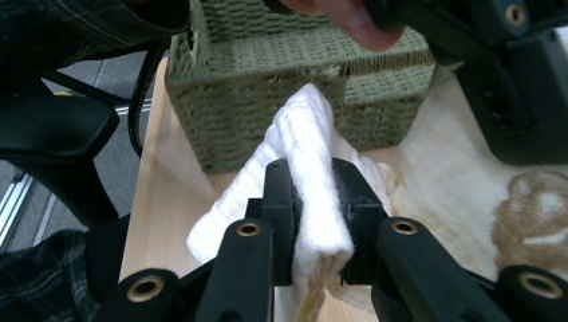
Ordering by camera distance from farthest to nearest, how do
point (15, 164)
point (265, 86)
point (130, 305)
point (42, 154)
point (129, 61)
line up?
point (129, 61) > point (15, 164) > point (42, 154) > point (265, 86) > point (130, 305)

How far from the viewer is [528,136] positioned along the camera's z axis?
9.9 centimetres

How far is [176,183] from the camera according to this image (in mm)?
314

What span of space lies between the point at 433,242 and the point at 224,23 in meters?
0.460

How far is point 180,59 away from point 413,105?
22.6cm

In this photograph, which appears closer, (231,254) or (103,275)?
(231,254)

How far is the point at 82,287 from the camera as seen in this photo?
0.305 metres

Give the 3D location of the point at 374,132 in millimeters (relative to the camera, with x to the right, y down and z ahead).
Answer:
(95, -30, 304)

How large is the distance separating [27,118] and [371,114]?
1.281ft

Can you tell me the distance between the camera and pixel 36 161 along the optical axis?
0.323 m

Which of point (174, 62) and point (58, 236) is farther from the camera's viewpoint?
point (58, 236)

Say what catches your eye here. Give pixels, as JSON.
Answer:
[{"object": "towel", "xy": [310, 175]}]

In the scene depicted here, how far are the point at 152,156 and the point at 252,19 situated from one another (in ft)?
0.852

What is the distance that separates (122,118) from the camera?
4.381 feet

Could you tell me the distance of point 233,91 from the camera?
0.242m

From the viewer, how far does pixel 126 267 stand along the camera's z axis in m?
0.261

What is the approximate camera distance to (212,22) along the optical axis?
1.439 feet

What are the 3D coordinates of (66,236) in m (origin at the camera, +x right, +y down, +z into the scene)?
(-0.273, 0.096, 0.363)
